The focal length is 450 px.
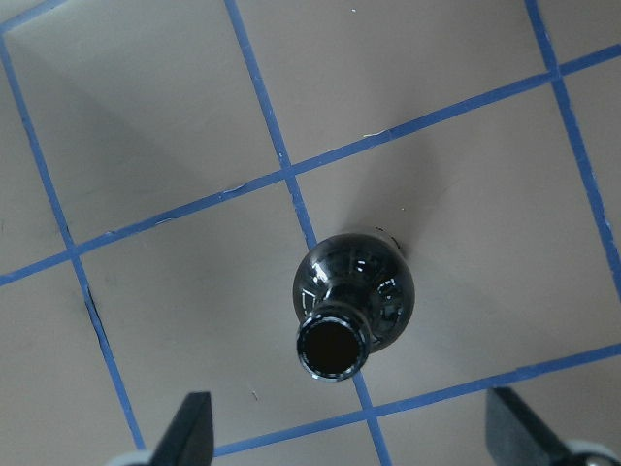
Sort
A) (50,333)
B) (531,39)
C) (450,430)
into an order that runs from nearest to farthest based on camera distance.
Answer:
(531,39) → (450,430) → (50,333)

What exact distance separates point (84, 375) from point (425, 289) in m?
0.362

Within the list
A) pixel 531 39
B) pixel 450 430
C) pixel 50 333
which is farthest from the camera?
pixel 50 333

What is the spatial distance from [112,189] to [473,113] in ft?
1.147

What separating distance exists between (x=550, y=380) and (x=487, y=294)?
92 millimetres

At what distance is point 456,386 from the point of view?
406mm

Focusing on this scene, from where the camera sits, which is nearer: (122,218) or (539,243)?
(539,243)

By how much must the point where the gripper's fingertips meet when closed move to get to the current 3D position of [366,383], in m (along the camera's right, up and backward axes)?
(0.036, -0.084, -0.260)

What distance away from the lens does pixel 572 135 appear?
37.3 centimetres

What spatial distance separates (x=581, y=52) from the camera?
0.366 metres

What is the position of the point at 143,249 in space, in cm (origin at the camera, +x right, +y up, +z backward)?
(-17.3, -2.0, -44.7)

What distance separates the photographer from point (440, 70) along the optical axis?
0.386m

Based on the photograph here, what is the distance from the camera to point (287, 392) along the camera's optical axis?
0.433m

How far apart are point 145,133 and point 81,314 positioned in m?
0.199

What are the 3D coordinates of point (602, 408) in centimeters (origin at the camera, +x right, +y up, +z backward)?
(24.8, -15.4, -38.6)

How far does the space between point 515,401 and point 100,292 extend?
0.431 meters

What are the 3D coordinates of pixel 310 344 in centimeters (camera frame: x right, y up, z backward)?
(-0.2, -4.3, -16.9)

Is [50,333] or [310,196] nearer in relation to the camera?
[310,196]

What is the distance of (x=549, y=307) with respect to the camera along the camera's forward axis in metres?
0.386

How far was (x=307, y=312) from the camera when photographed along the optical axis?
0.258 m

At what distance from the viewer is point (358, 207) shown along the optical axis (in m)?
0.407

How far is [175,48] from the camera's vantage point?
42.5cm

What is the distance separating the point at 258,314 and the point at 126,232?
15.6 cm

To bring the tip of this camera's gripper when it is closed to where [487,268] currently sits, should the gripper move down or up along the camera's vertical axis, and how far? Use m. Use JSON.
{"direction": "up", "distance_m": 0.027}

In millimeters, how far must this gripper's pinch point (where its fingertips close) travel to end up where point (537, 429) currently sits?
64

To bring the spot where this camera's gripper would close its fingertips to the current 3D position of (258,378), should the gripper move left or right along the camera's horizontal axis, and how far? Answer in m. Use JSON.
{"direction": "left", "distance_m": 0.067}

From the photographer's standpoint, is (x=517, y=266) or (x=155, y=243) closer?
(x=517, y=266)
